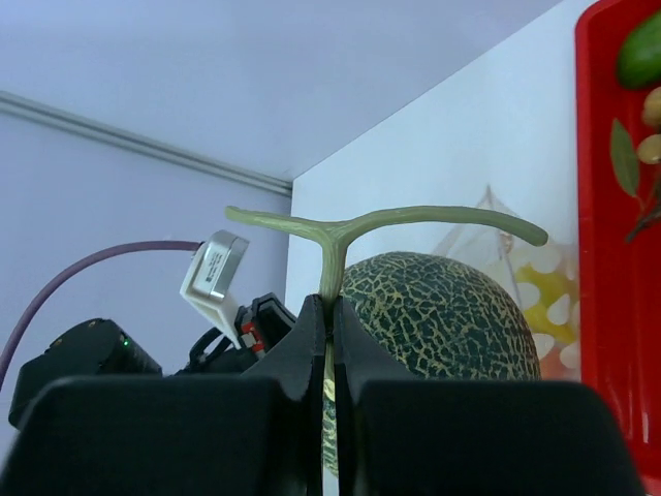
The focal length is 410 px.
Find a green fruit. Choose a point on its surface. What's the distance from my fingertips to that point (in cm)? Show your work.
Where the fingertips would meet: pixel (329, 305), depth ~ 14.9 cm
Green fruit: pixel (640, 47), depth ~ 38.1 cm
Ahead = object depth - fingertip depth = 38.1 - 14.9 = 23.2 cm
Right of the fingertips ~ 29.3 cm
Down from the fingertips ~ -21.5 cm
Total distance = sqrt(ahead**2 + right**2 + down**2) = sqrt(23.2**2 + 29.3**2 + (-21.5)**2) = 43.1 cm
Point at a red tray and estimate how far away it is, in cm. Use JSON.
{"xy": [604, 258], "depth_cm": 36.7}
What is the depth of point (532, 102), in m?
0.517
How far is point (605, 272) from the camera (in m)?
0.367
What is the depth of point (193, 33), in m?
0.581
